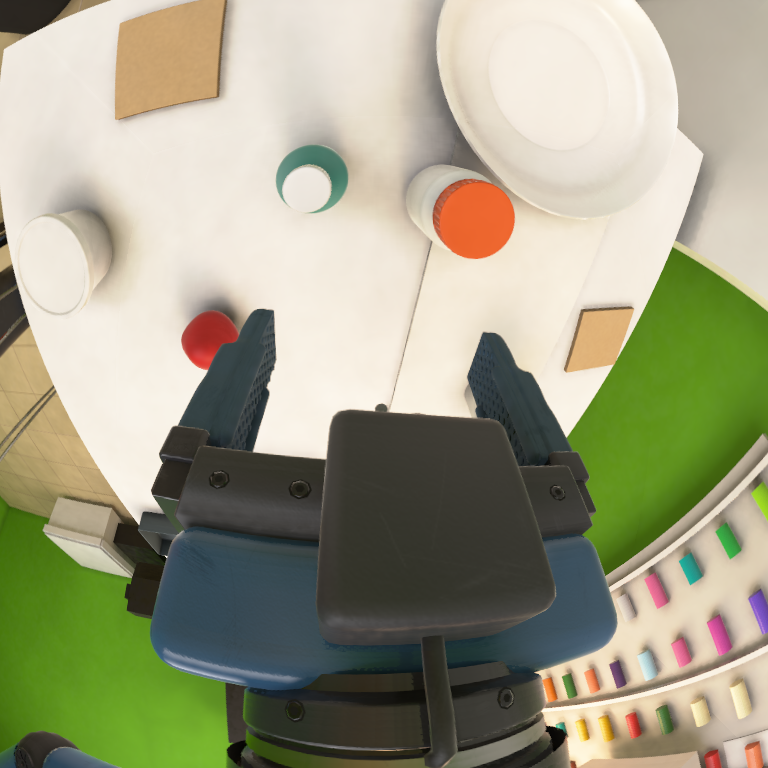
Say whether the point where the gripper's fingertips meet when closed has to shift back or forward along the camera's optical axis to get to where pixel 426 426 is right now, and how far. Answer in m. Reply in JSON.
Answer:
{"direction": "back", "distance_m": 0.102}

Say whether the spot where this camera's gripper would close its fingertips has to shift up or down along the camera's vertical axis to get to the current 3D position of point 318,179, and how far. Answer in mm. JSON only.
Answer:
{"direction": "up", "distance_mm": 78}

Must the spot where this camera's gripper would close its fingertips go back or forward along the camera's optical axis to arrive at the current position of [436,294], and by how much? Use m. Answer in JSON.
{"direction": "forward", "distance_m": 0.181}

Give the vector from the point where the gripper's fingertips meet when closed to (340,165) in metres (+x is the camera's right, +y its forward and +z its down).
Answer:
(-0.023, 0.015, -0.111)

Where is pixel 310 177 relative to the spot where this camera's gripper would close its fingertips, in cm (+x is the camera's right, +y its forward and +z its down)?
(-3.2, -1.9, -7.9)

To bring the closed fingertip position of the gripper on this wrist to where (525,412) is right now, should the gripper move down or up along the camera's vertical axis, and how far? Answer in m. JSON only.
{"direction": "down", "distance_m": 0.028}

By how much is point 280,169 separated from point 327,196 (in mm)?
55

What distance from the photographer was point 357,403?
0.427 m

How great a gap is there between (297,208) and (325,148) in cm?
5.9

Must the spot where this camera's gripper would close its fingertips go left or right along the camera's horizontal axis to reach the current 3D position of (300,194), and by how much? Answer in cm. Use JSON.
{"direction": "left", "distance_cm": 3.7}

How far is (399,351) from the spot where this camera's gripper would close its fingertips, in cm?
22.9

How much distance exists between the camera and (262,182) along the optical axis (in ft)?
0.805

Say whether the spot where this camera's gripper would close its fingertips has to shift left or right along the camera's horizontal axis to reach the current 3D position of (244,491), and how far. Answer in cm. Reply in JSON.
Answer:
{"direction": "left", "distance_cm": 2.6}

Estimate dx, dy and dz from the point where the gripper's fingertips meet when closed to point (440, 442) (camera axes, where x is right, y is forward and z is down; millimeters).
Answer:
(12, -104, 28)

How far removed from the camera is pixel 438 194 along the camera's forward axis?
0.216m

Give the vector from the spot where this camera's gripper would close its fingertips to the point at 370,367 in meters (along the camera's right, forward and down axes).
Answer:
(-0.013, 0.236, -0.001)

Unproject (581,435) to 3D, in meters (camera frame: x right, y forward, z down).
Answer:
(0.729, 1.107, 0.190)

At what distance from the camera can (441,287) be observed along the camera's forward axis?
1.095 ft

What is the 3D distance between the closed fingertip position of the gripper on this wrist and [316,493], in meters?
0.100
